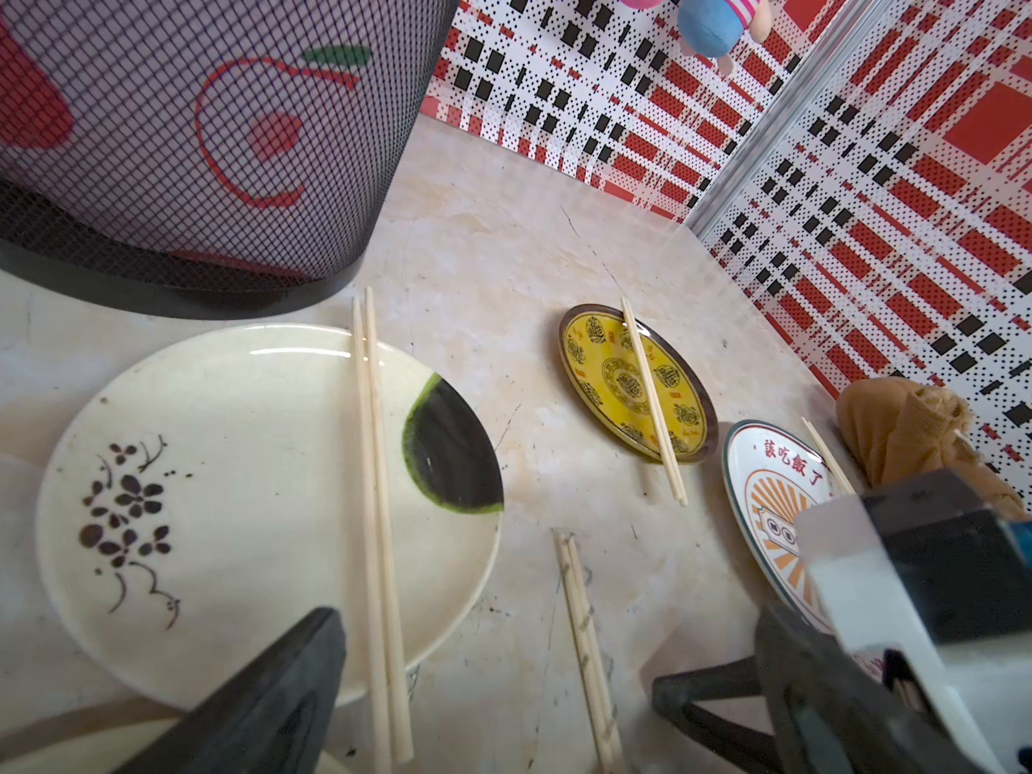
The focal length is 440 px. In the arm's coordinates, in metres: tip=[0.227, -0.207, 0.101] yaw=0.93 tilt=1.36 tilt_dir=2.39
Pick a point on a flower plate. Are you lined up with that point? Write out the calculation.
Flower plate: at (270, 504)
Where the gripper would land if lowered straight down: (417, 733)
Gap right in the image ≈ -0.073 m
Gap up in the image ≈ 0.058 m
Image right, in the arm's axes = (cos(yaw), sin(yaw)) = (cos(0.93), sin(0.93)) = (0.598, 0.802)
Image up, in the arm's axes = (-sin(yaw), cos(yaw)) = (-0.802, 0.598)
Move = gap right · image right + gap up · image up = -0.073 · (0.598, 0.802) + 0.058 · (-0.802, 0.598) = (-0.090, -0.024) m
Target = tip + move = (0.227, -0.207) + (-0.090, -0.024) = (0.137, -0.231) m
Distance to move = √((-0.090)² + (-0.024)²) = 0.093 m
Lined up (within 0.02 m)? 0.093 ≥ 0.02, so no
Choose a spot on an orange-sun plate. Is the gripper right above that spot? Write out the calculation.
Orange-sun plate: at (780, 497)
Where the gripper would land if lowered straight down: (417, 733)
Gap right in the image ≈ 0.261 m
Gap up in the image ≈ 0.175 m
Image right, in the arm's axes = (cos(yaw), sin(yaw)) = (cos(0.93), sin(0.93)) = (0.598, 0.802)
Image up, in the arm's axes = (-sin(yaw), cos(yaw)) = (-0.802, 0.598)
Move = gap right · image right + gap up · image up = 0.261 · (0.598, 0.802) + 0.175 · (-0.802, 0.598) = (0.016, 0.314) m
Target = tip + move = (0.227, -0.207) + (0.016, 0.314) = (0.243, 0.107) m
Distance to move = √(0.016² + 0.314²) = 0.314 m
Lined up (within 0.02 m)? 0.314 ≥ 0.02, so no
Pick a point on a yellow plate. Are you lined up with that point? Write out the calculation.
Yellow plate: at (618, 378)
Where the gripper would land if lowered straight down: (417, 733)
Gap right in the image ≈ 0.110 m
Gap up in the image ≈ 0.228 m
Image right, in the arm's axes = (cos(yaw), sin(yaw)) = (cos(0.93), sin(0.93)) = (0.598, 0.802)
Image up, in the arm's axes = (-sin(yaw), cos(yaw)) = (-0.802, 0.598)
Move = gap right · image right + gap up · image up = 0.110 · (0.598, 0.802) + 0.228 · (-0.802, 0.598) = (-0.117, 0.225) m
Target = tip + move = (0.227, -0.207) + (-0.117, 0.225) = (0.110, 0.018) m
Distance to move = √((-0.117)² + 0.225²) = 0.254 m
Lined up (within 0.02 m)? 0.254 ≥ 0.02, so no
